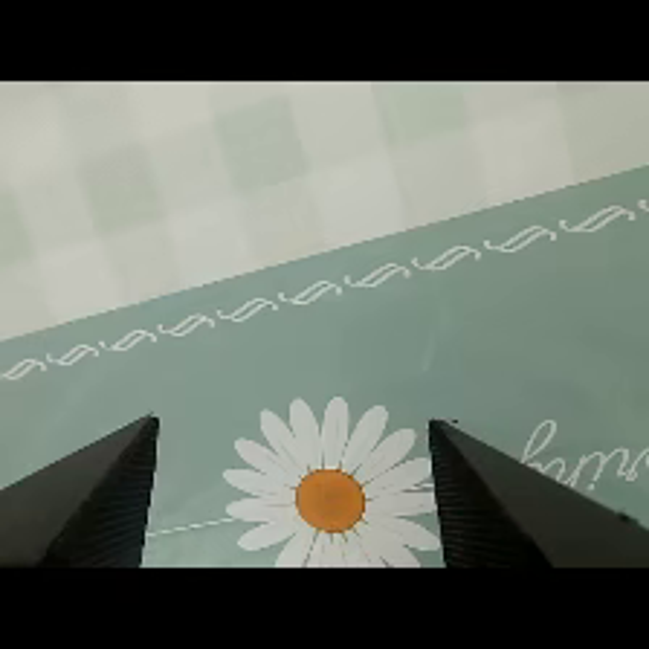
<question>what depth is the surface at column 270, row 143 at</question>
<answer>The camera depth at the surface at column 270, row 143 is 34.2 centimeters.</answer>
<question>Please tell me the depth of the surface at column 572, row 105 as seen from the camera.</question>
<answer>The estimated depth of the surface at column 572, row 105 from the camera is 31.5 centimeters.</answer>
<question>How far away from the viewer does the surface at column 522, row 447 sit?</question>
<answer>The depth of the surface at column 522, row 447 is 35.7 centimeters.</answer>
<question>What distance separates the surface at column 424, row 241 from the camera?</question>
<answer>The distance between the lens and the surface at column 424, row 241 is 34.1 centimeters.</answer>
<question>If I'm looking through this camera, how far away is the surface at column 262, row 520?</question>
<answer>The distance from the camera to the surface at column 262, row 520 is 39.2 centimeters.</answer>
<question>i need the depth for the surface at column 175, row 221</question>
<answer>The distance between the lens and the surface at column 175, row 221 is 36.0 centimeters.</answer>
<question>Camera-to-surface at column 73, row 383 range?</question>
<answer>The camera sees the surface at column 73, row 383 at a depth of 39.3 centimeters.</answer>
